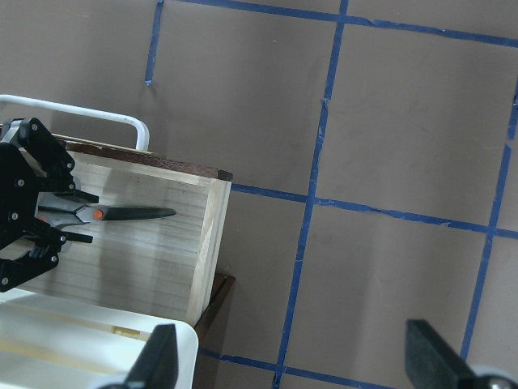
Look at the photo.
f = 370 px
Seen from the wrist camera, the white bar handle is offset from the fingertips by 27 cm to the left.
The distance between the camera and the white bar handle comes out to 37 cm.
